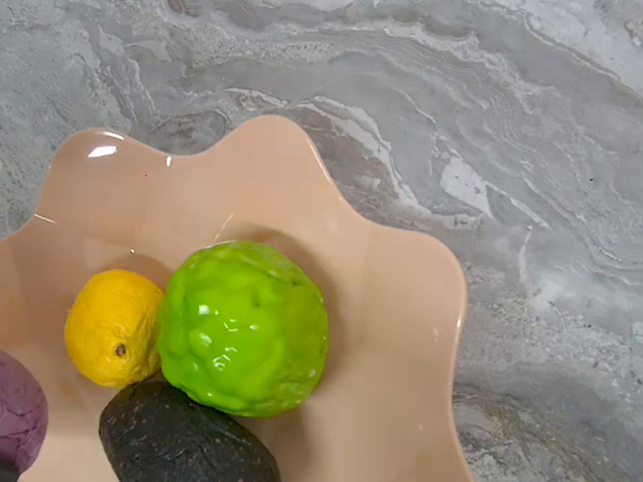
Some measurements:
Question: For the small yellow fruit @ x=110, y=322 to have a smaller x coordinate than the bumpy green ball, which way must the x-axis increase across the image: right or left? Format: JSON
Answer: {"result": "right"}

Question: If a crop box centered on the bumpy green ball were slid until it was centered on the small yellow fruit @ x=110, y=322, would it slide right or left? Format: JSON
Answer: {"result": "left"}

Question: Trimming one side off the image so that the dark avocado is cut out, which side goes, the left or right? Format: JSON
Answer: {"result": "left"}

